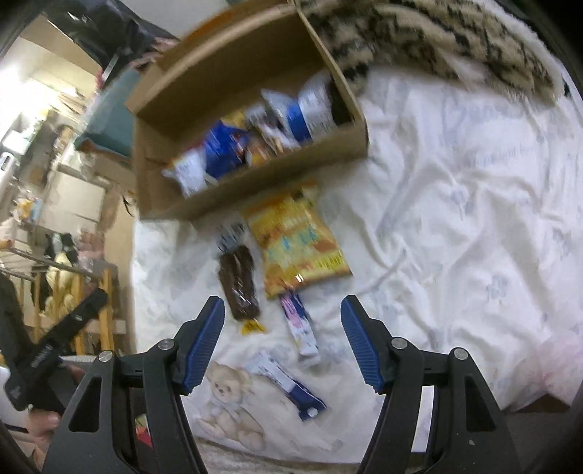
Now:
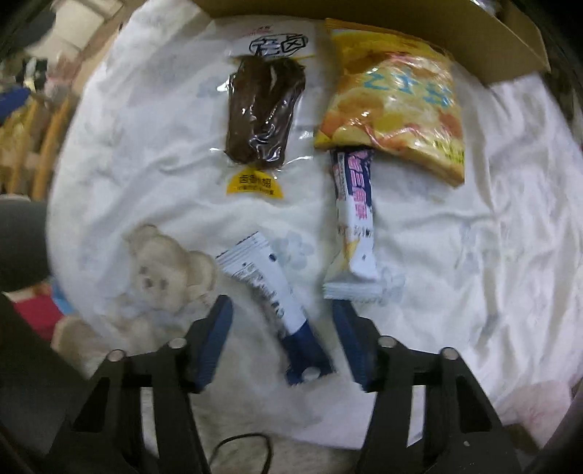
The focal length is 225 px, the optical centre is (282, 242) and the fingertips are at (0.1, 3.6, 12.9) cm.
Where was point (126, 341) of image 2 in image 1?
[217, 429]
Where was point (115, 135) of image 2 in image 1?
[172, 316]
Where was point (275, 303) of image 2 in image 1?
[275, 380]
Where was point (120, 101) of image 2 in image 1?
[165, 295]
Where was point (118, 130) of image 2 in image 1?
[172, 313]
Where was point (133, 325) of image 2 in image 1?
[219, 418]
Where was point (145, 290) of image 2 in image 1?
[220, 395]
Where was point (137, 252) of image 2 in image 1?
[211, 377]
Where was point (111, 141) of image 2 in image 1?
[171, 319]
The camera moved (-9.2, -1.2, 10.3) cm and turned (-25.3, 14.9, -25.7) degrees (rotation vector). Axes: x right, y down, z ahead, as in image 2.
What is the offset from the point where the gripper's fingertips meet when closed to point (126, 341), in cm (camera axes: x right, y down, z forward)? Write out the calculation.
Match in image 1: (217, 429)
Lens distortion: too large to triangulate
Estimated depth ≈ 14.1 cm
Right of the camera ≈ -13.1 cm
Down from the camera ≈ 8.3 cm
From the fingertips = (right, down, depth) - fingertips = (-13.1, 8.3, 14.1) - (0.1, 3.6, 12.9) = (-13.2, 4.7, 1.2) cm
Between the fingers? no
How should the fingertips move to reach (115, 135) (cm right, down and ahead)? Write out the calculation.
Match in image 1: (172, 316)
Lens distortion: too large to triangulate
Estimated depth ≈ 14.3 cm
Right of the camera ≈ -15.0 cm
Down from the camera ≈ -9.6 cm
From the fingertips = (right, down, depth) - fingertips = (-15.0, -9.6, 14.3) - (0.1, 3.6, 12.9) = (-15.1, -13.2, 1.4) cm
Between the fingers? no
